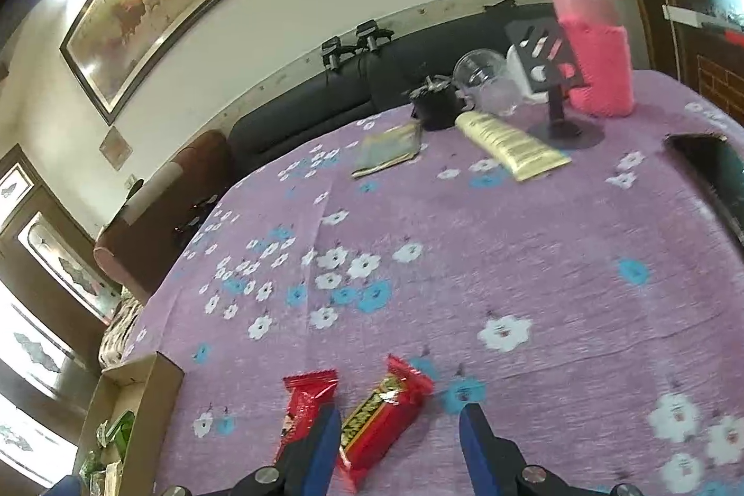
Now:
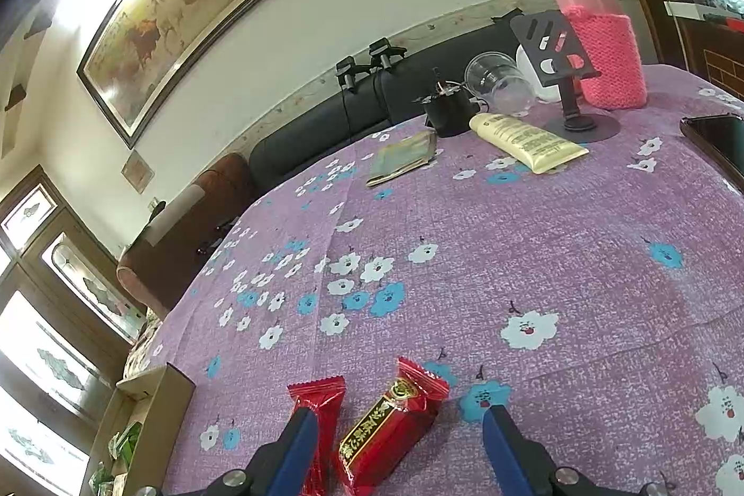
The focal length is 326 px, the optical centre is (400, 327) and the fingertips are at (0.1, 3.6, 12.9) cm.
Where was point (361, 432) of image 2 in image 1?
[356, 422]
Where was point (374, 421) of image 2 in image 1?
[367, 412]
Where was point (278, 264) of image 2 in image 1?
[264, 252]
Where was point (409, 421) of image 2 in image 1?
[398, 413]
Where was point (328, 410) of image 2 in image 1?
[322, 401]
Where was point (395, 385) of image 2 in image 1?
[386, 380]
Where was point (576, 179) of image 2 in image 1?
[555, 189]
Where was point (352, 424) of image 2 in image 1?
[346, 414]
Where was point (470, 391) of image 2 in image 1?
[451, 386]
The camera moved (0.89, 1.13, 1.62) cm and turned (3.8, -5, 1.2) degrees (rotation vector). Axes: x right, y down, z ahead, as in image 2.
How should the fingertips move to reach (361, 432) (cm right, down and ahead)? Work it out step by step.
In image 1: (356, 422)
Lens distortion: small
Without the rotation = (356, 422) rotated by (-3.8, 5, -1.2) degrees = (386, 446)
Disparity in x = 386 - 361 = 25 px
Pixels from centre = 386 - 400 = -14 px
Depth = (focal length * move right - pixels from centre * move ahead) / disparity = (326 * 0.89 - (-14) * 1.62) / 25 = (290.14 - (-22.68)) / 25 = 312.82 / 25 = 12.5 cm
Right of the camera: about -1.6 cm
Down from the camera: about 4.2 cm
Offset = (right, down, depth) - fingertips = (-1.6, 4.2, 12.5) - (0.1, 3.6, 12.9) = (-1.7, 0.6, -0.4) cm
Between the fingers? yes
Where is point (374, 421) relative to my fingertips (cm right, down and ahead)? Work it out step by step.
In image 1: (367, 412)
Lens distortion: small
Without the rotation = (367, 412) rotated by (-3.8, 5, -1.2) degrees = (397, 435)
Disparity in x = 397 - 374 = 23 px
Pixels from centre = 397 - 400 = -3 px
Depth = (focal length * move right - pixels from centre * move ahead) / disparity = (326 * 0.89 - (-3) * 1.62) / 23 = (290.14 - (-4.86)) / 23 = 295 / 23 = 12.8 cm
Right of the camera = (x - centre x) * depth / focal length = (374 - 400) * 12.8 / 326 = -1.0 cm
Down from the camera = (y - centre y) * depth / focal length = (421 - 327) * 12.8 / 326 = 3.7 cm
Offset = (right, down, depth) - fingertips = (-1.0, 3.7, 12.8) - (0.1, 3.6, 12.9) = (-1.1, 0.1, -0.1) cm
Between the fingers? yes
